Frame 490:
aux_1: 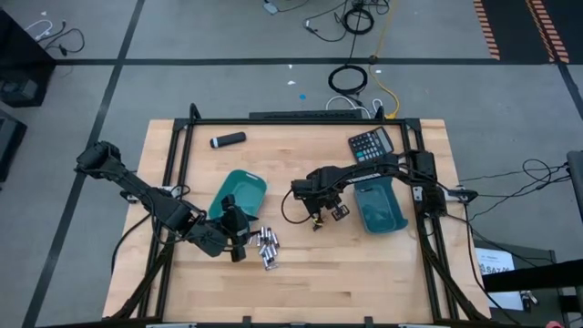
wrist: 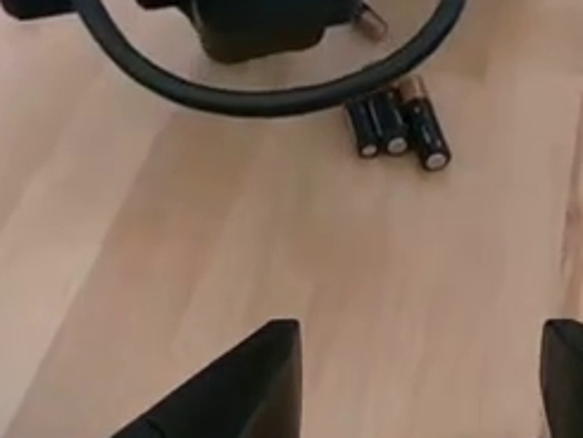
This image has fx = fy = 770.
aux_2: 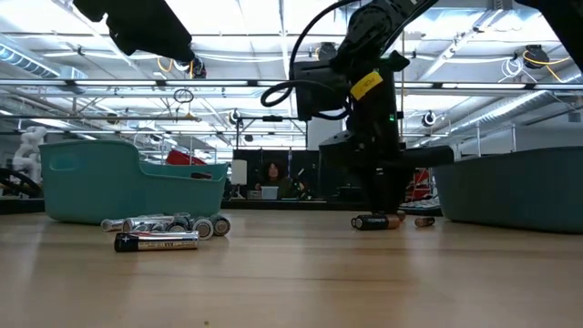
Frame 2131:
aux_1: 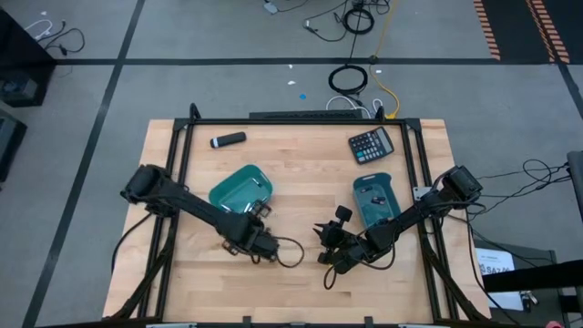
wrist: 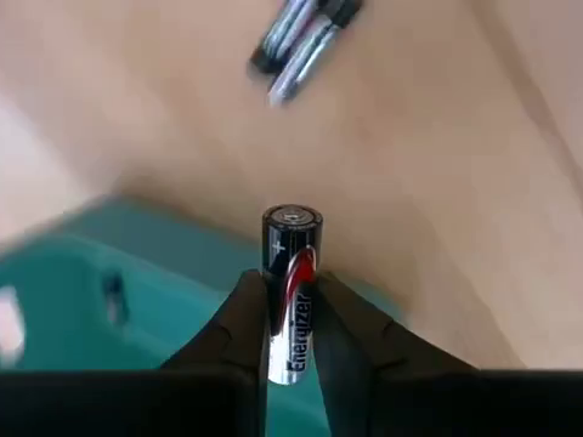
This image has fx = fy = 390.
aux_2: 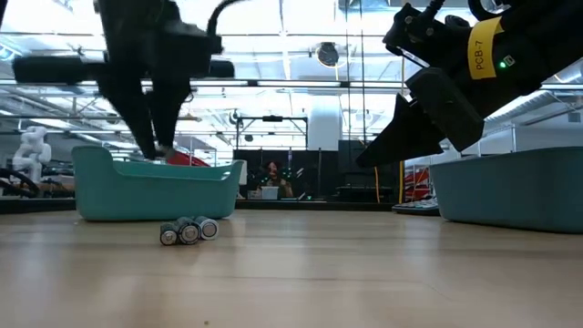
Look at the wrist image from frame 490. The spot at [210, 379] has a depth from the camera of nine centimetres.
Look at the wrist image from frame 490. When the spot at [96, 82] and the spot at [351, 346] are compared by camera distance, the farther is the spot at [96, 82].
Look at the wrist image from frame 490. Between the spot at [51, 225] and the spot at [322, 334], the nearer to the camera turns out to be the spot at [322, 334].
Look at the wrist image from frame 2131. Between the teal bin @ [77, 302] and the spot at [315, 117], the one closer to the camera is the spot at [315, 117].
